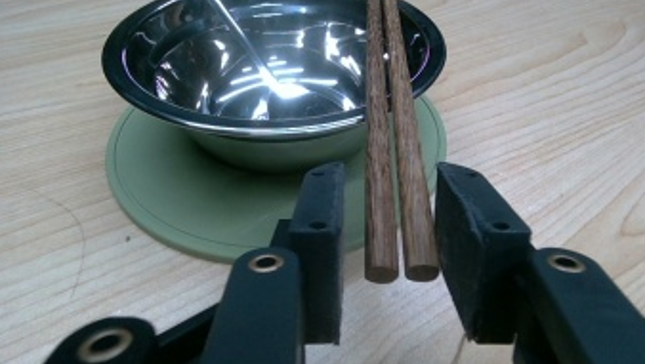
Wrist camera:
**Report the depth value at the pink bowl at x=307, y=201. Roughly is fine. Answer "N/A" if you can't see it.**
N/A

**Where in the image do you see a steel bowl, and how far from the camera (in cm)? Answer "N/A" if you can't see it.**
x=270, y=69, 22 centimetres

**What's the distance to the spot at x=262, y=94 from the camera position? Roughly is fine.**
21 centimetres

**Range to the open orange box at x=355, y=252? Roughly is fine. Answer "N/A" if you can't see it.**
N/A

